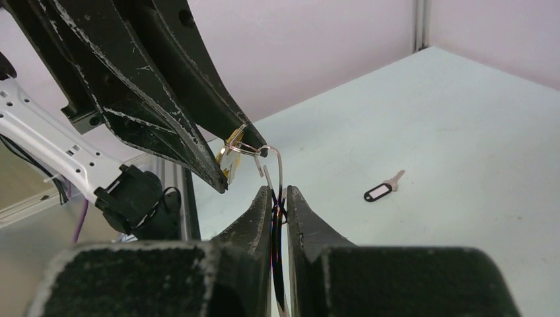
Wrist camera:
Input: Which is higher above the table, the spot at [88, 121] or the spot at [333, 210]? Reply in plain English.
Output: The one that's higher is the spot at [88, 121].
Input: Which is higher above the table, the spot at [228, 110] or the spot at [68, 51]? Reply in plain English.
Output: The one that's higher is the spot at [68, 51].
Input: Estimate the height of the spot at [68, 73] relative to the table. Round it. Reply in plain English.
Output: Measured up from the table, the spot at [68, 73] is at 14 inches.
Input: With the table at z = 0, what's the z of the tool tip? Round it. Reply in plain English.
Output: The fingertips are 11 inches off the table.
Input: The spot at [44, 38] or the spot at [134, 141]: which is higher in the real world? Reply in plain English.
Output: The one that's higher is the spot at [44, 38].
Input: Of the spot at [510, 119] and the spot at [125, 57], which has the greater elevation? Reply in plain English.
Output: Of the spot at [510, 119] and the spot at [125, 57], the spot at [125, 57] is higher.
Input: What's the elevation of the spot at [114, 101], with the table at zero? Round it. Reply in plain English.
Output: The spot at [114, 101] is 13 inches above the table.
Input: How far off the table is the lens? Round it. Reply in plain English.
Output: The lens's height over the table is 15 inches.
